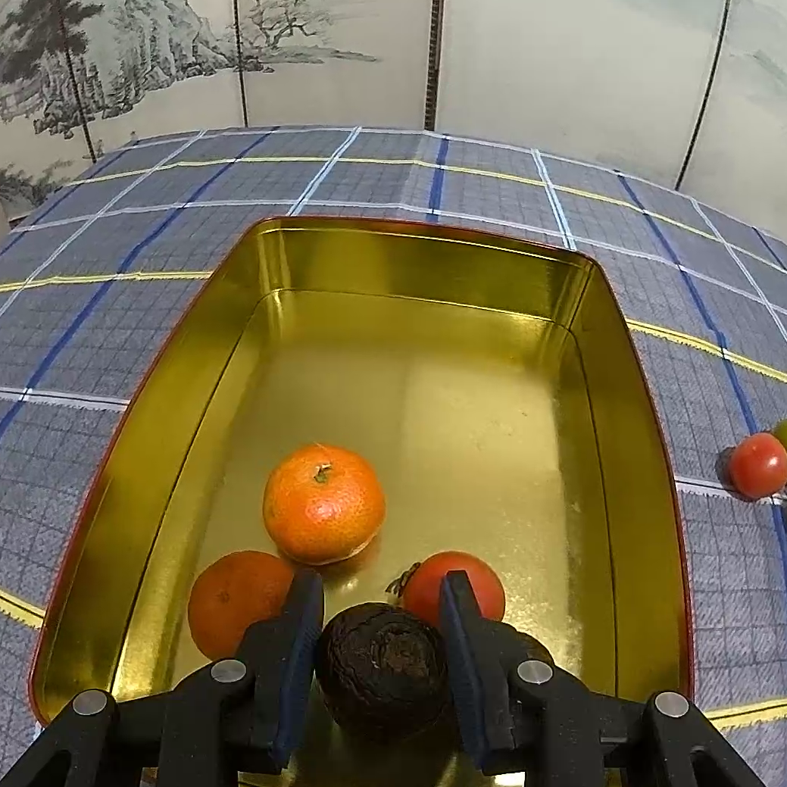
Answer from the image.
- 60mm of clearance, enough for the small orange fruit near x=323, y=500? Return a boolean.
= True
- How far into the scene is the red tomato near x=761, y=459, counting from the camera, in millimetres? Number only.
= 163
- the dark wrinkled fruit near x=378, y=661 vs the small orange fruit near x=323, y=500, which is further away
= small orange fruit
